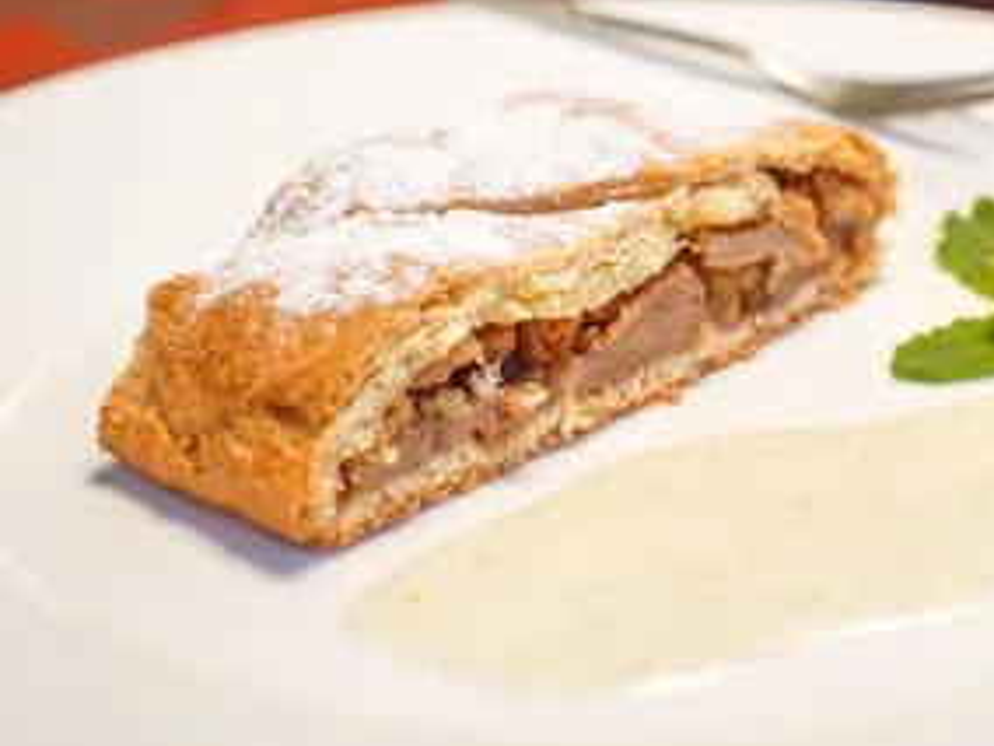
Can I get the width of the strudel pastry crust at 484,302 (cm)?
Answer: 5.4 cm.
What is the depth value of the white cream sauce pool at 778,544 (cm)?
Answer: 59.8 cm.
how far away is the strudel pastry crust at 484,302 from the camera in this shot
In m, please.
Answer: 0.636 m.
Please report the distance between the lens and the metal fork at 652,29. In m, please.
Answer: 0.742 m.
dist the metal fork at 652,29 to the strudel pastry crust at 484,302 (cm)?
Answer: 11.9 cm.
